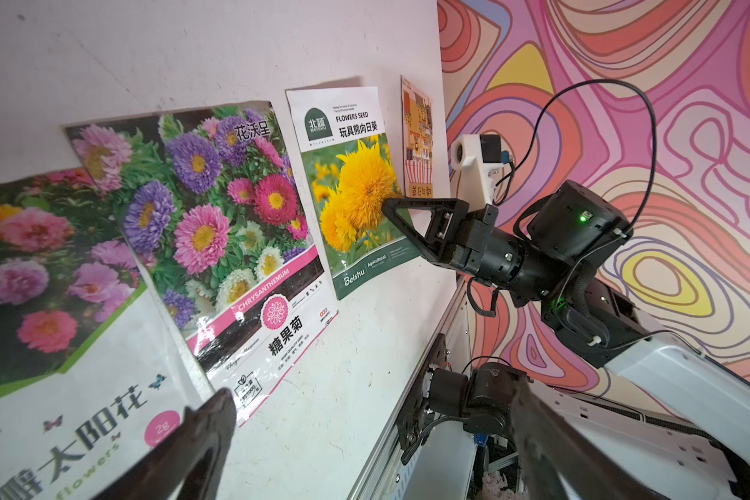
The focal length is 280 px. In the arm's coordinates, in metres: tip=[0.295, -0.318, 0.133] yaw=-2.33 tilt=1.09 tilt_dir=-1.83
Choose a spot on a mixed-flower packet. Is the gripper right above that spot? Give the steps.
Mixed-flower packet: pixel (191, 174)
Where the gripper would land: (188, 341)
Offset right in the image ≈ 0.003 m
Offset up in the image ≈ 0.087 m
Image right, in the arm's axes = (cos(yaw), sin(yaw)) = (cos(-2.33), sin(-2.33)) = (-0.688, -0.725)
Image up, in the arm's axes = (-sin(yaw), cos(yaw)) = (0.725, -0.688)
Move = offset right × image right + offset up × image up = 0.003 × (-0.688, -0.725) + 0.087 × (0.725, -0.688) = (0.061, -0.062) m
Goal = tip + move = (0.295, -0.318) + (0.061, -0.062) = (0.356, -0.380) m
Length of the move = √(0.061² + (-0.062)²) = 0.087 m
Lined up (within 0.02 m)? 0.087 ≥ 0.02, so no
